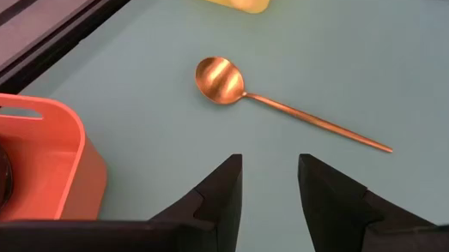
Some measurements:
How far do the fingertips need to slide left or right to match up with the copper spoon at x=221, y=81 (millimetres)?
Best guess: 33 millimetres to the left.

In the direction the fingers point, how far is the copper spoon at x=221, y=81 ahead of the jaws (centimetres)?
16.7 centimetres in the pointing direction.

